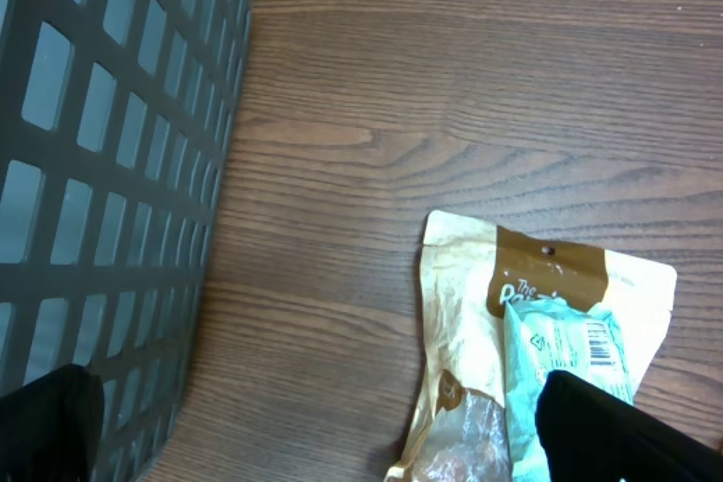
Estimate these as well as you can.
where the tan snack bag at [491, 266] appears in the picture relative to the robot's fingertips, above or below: above
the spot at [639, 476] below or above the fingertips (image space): below
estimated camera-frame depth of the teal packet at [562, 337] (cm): 24.6
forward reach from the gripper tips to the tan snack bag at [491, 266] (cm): 16.5
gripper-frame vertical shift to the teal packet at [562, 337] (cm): 8.8 down
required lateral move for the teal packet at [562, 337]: right
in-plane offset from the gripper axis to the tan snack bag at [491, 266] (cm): 10.9 to the right and 6.6 down
